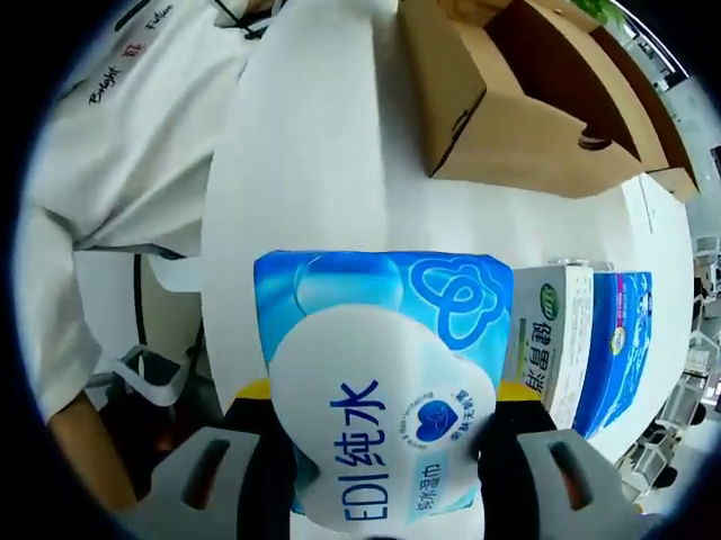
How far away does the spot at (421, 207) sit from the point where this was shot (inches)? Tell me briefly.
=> The z-distance from the camera to the spot at (421, 207) is 6.1 inches.
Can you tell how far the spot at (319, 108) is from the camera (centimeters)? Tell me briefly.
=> The spot at (319, 108) is at a depth of 15.5 centimeters.
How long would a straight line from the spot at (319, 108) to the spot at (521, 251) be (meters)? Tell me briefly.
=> The spot at (521, 251) lies at a distance from the spot at (319, 108) of about 0.197 meters.
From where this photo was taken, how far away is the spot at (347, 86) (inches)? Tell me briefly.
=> From where the picture was taken, the spot at (347, 86) is about 6.2 inches away.
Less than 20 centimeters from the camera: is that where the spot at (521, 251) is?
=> Yes.
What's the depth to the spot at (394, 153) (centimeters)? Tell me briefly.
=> The distance between the lens and the spot at (394, 153) is 15.7 centimeters.
